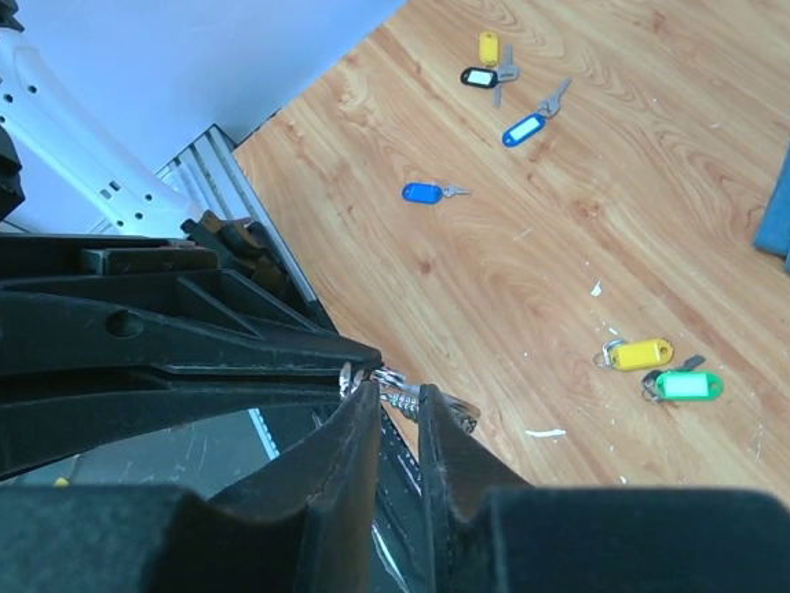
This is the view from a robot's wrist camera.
Along the line the hand is pointing, how far ahead of the fingertips does the green key tag at column 677, row 385 lie in centimeters? Use a full sentence. Answer: In the gripper's forward direction, the gap from the tips to the green key tag at column 677, row 385 measures 16 centimetres.
Lateral offset, tool tip to the green key tag at column 677, row 385 in centimeters? Use a full sentence. Answer: The sideways correction needed to align the end effector with the green key tag at column 677, row 385 is 21 centimetres right.
